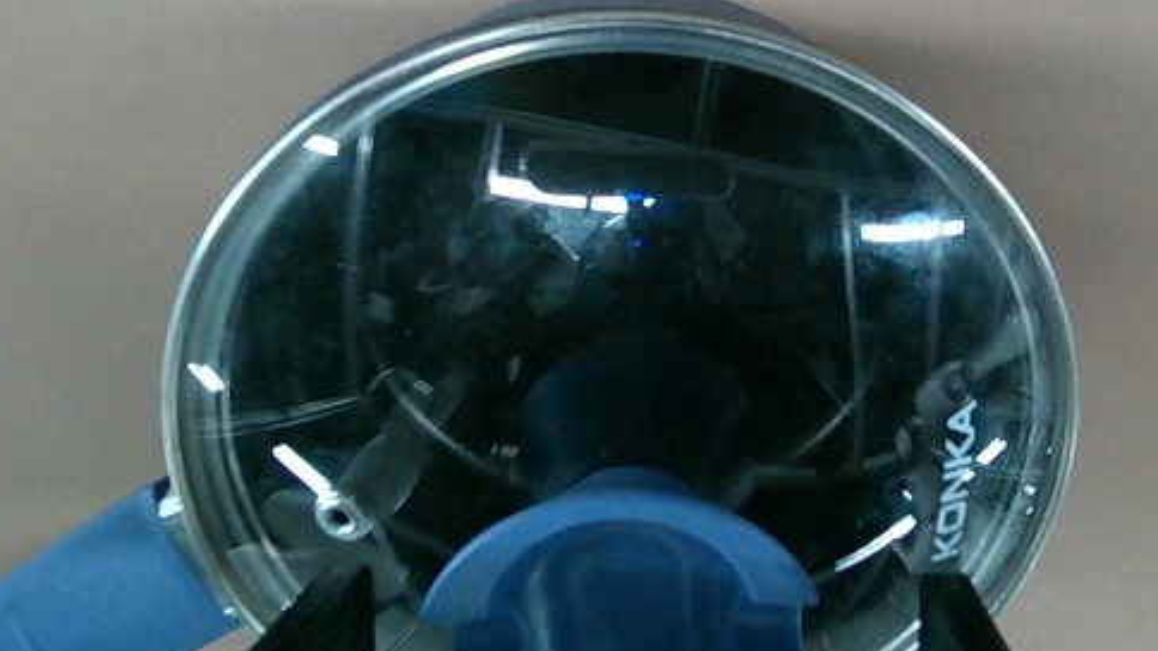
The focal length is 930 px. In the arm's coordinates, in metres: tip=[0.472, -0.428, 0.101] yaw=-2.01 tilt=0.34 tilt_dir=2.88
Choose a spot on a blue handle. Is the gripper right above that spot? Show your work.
Blue handle: at (56, 613)
Going straight down, the gripper lands at: (650, 588)
Error right in the image: about -0.122 m
Error up in the image: about -0.021 m
Image right, in the arm's axes = (cos(yaw), sin(yaw)) = (cos(-2.01), sin(-2.01)) = (-0.425, -0.905)
Image up, in the arm's axes = (-sin(yaw), cos(yaw)) = (0.905, -0.425)
Move = error right * image right + error up * image up = -0.122 * (-0.425, -0.905) + (-0.021) * (0.905, -0.425) = (0.033, 0.119) m
Target = tip + move = (0.472, -0.428) + (0.033, 0.119) = (0.505, -0.309) m
Length of the move = sqrt(0.033^2 + 0.119^2) = 0.123 m
Lined up (within 0.02 m)? 0.123 >= 0.02, so no
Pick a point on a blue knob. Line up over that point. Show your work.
Blue knob: at (618, 613)
Going straight down, the gripper lands at: (650, 588)
Error right in the image: about -0.004 m
Error up in the image: about 0.016 m, ignoring height (the point only appears below the landing spot because of the viewpoint)
Image right, in the arm's axes = (cos(yaw), sin(yaw)) = (cos(-2.01), sin(-2.01)) = (-0.425, -0.905)
Image up, in the arm's axes = (-sin(yaw), cos(yaw)) = (0.905, -0.425)
Move = error right * image right + error up * image up = -0.004 * (-0.425, -0.905) + 0.016 * (0.905, -0.425) = (0.016, -0.003) m
Target = tip + move = (0.472, -0.428) + (0.016, -0.003) = (0.488, -0.431) m
Length of the move = sqrt(0.016^2 + (-0.003)^2) = 0.016 m
Lined up to begin with (within 0.02 m)? 0.016 < 0.02, so yes
